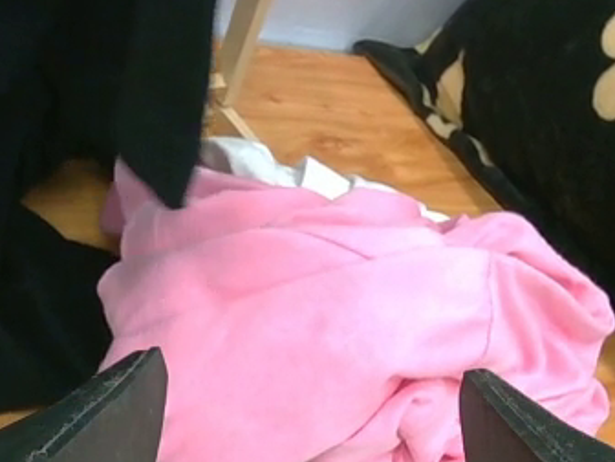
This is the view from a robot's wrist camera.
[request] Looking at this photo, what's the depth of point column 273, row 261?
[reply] Somewhere near 0.280 meters.
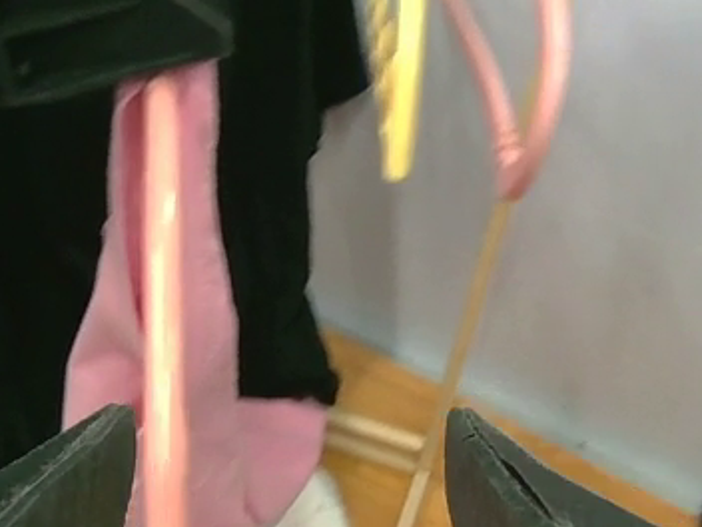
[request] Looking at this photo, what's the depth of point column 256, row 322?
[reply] Somewhere near 0.641 meters.
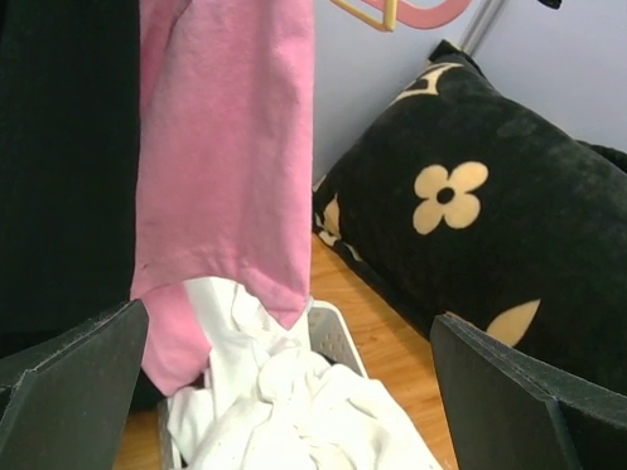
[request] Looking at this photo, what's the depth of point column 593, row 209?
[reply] Somewhere near 0.590 meters.
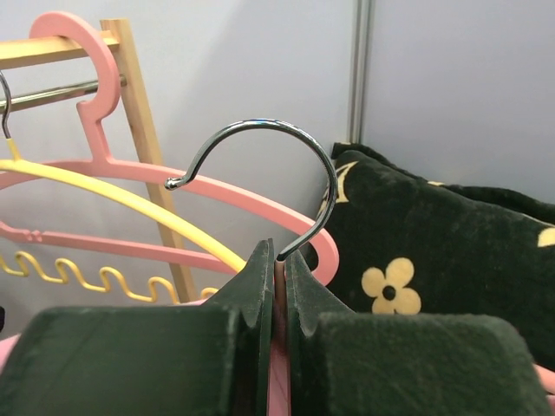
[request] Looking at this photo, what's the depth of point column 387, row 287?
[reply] Somewhere near 0.556 meters.
